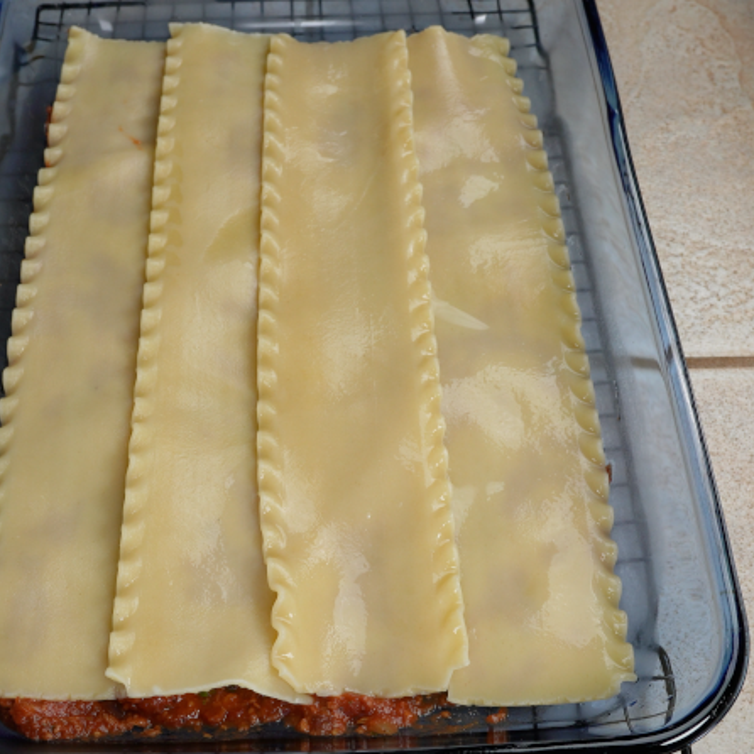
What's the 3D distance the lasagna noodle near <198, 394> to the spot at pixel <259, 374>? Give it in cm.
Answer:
2.1 centimetres
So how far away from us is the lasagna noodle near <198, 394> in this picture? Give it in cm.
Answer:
43.4 centimetres
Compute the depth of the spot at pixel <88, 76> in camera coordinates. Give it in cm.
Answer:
50.2 centimetres
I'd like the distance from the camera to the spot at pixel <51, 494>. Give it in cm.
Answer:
42.5 centimetres
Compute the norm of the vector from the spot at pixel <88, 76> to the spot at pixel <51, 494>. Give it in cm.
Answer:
16.7 centimetres
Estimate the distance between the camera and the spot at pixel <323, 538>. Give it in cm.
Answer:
41.2 centimetres
